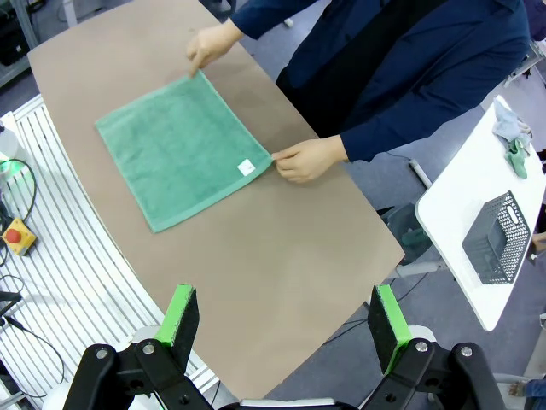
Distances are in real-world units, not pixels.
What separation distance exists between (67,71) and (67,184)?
330 mm

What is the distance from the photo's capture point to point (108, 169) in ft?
2.168

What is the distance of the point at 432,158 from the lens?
7.343ft

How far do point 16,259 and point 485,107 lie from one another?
4117 millimetres

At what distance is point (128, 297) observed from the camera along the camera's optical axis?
2.386 feet

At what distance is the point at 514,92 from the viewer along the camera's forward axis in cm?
338.5

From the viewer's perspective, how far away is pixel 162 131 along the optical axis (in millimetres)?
724

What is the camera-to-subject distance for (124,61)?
74.3 centimetres

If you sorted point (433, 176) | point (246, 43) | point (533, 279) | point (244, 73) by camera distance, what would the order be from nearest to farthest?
point (244, 73) < point (246, 43) < point (433, 176) < point (533, 279)

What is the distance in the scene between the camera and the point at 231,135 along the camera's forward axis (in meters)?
0.776

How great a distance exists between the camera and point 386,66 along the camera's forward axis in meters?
0.603

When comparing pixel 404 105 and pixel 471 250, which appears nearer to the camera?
pixel 404 105

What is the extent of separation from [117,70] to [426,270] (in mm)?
1317

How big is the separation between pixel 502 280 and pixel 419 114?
27.32 inches

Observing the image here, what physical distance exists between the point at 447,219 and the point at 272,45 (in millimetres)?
1785

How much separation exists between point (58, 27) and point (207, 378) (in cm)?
255.5

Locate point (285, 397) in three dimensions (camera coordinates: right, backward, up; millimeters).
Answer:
(58, -1463, -1006)

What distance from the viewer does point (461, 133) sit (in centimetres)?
249.6

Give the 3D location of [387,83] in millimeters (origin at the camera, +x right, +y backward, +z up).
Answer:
(260, -636, 294)

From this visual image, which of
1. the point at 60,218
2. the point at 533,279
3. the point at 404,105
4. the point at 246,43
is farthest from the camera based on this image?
the point at 533,279

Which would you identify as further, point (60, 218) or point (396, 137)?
point (60, 218)

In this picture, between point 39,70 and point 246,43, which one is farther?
point 246,43

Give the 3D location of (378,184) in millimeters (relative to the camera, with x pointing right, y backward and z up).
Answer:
(696, -1991, 183)
